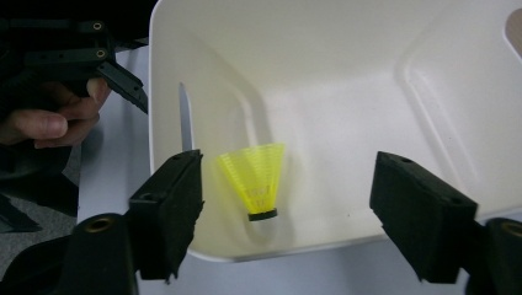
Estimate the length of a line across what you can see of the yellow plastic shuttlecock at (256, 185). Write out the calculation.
True span ≈ 6.0 cm
Edges: (249, 148), (263, 218)
Apparent span = √((263 − 249)² + (218 − 148)²) = 71 px
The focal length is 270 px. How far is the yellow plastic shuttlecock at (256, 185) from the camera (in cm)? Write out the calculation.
Depth = focal length × true span / apparent span = 270 × 6.0 / 71 = 22.8 cm
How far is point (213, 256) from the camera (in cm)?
9.2
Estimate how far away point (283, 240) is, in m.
0.25
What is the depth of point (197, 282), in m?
0.24
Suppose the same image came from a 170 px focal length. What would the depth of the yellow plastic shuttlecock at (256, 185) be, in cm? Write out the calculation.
Depth = focal length × true span / apparent span = 170 × 6.0 / 71 = 14.4 cm
